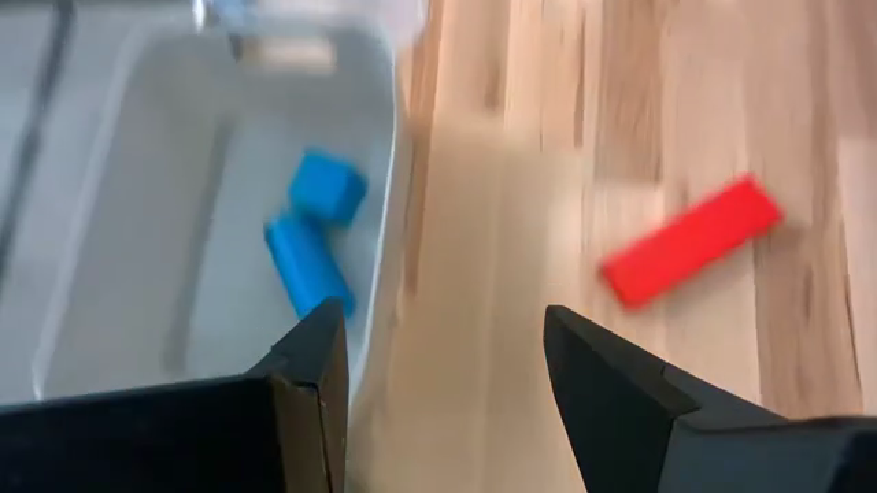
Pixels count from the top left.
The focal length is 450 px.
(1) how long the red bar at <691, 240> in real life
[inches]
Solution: My estimate is 3.6 inches.
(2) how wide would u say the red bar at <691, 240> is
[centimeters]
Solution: About 3.0 centimeters, judging by the image.
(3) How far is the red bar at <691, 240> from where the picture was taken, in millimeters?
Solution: It's roughly 223 millimeters from the lens.
